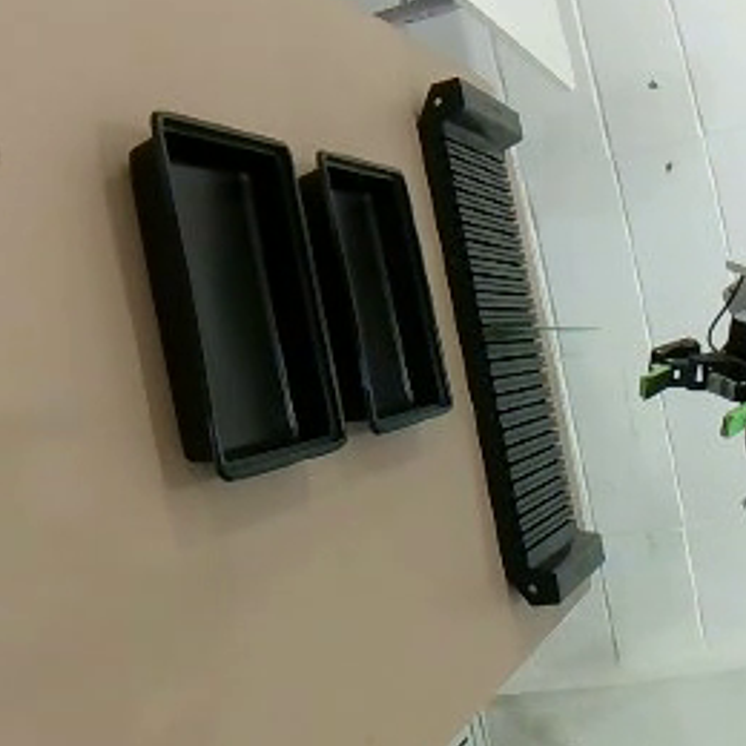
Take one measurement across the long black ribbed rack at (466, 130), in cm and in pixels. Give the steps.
Actual span ≈ 47.2 cm
Opposite edges: (460, 81), (561, 602)
Span in the image = √((561 - 460)² + (602 - 81)²) = 531 px
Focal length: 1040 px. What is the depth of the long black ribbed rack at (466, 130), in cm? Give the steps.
Distance from the camera = focal length × actual span / span in the image = 1040 × 47.2 / 531 = 92.4 cm
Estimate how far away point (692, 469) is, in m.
2.055
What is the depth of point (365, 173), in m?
0.703
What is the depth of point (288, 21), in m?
0.683
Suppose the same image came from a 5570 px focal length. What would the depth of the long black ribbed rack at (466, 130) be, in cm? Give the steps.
Distance from the camera = focal length × actual span / span in the image = 5570 × 47.2 / 531 = 495.1 cm
